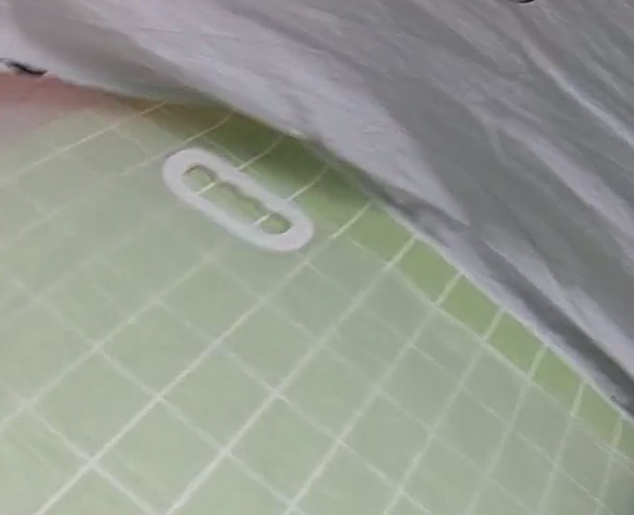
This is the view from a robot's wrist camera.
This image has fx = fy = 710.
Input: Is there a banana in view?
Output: No, there is no banana in view.
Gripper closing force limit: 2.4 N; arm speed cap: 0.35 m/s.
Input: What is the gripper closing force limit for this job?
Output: The gripper closing force limit is 2.4 N.
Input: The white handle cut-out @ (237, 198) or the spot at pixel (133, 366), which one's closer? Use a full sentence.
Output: Of the spot at pixel (133, 366) and the white handle cut-out @ (237, 198), nearest the camera position is the spot at pixel (133, 366).
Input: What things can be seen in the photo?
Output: A pale green surface with a grid of light lines, a white oval ring with an elongated opening, and wrinkled grey fabric.
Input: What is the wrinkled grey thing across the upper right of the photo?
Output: It looks like a piece of grey fabric.
